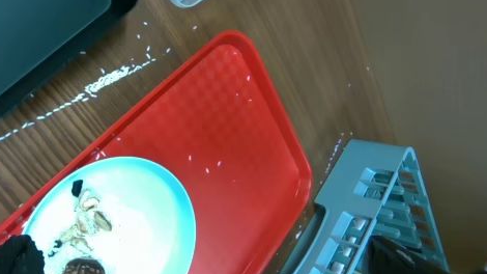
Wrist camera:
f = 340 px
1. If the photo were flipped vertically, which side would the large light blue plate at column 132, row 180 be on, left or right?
left
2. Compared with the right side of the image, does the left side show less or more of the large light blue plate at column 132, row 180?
more
